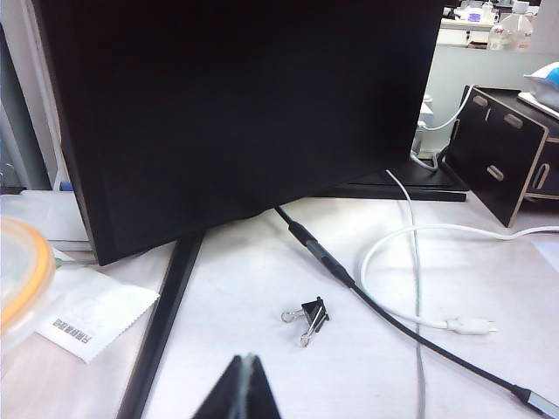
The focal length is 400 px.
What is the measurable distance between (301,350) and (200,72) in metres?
0.210

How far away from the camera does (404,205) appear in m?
0.501

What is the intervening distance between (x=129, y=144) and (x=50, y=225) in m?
0.128

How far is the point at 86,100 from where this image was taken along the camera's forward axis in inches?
9.22

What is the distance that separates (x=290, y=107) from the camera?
33.4 centimetres

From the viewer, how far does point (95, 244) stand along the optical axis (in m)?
0.282

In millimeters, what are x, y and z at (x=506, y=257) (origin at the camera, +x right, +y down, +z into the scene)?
(228, 48, 414)

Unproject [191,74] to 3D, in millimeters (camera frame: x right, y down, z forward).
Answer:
(-64, -91, 267)

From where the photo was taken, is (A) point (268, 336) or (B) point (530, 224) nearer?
(A) point (268, 336)

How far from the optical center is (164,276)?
0.349 m

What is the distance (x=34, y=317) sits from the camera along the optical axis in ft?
0.711

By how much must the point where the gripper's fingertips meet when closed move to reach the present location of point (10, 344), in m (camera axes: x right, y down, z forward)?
(-0.132, 0.031, 0.108)

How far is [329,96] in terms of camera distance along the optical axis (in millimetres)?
356

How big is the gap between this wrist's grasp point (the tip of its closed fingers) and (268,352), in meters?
0.206

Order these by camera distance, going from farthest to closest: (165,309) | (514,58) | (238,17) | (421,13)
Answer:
(514,58) > (421,13) > (165,309) > (238,17)

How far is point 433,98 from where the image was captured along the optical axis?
617 millimetres

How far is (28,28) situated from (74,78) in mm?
140

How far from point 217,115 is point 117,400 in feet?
0.662

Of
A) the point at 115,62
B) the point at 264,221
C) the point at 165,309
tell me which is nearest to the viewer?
the point at 115,62

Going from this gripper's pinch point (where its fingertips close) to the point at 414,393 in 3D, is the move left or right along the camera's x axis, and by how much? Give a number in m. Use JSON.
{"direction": "right", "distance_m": 0.095}

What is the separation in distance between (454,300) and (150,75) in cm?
30.2

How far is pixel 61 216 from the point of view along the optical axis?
0.339 m

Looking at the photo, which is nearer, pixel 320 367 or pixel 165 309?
pixel 320 367

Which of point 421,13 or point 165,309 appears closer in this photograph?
point 165,309

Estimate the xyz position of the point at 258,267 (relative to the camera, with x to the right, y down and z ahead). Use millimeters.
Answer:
(-27, 54, 375)

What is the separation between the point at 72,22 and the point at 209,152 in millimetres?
120

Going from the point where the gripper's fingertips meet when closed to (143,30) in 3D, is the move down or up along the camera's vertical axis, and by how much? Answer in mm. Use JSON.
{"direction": "up", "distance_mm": 145}
